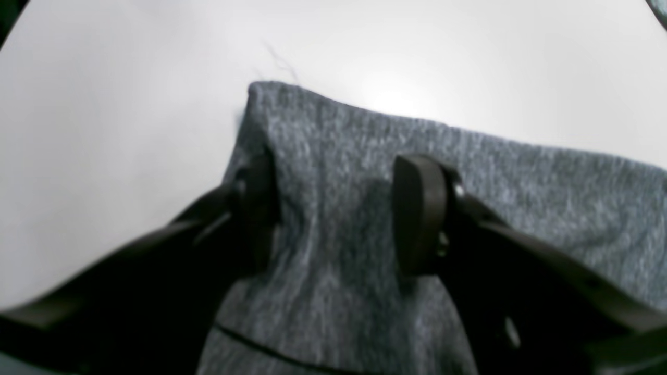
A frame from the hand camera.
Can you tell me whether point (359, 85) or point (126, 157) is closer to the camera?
point (126, 157)
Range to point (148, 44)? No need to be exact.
around 133 mm
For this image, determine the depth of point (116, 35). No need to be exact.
around 132 mm
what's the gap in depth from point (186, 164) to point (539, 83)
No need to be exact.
around 39 mm
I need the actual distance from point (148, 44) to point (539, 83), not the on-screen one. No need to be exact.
around 212 mm
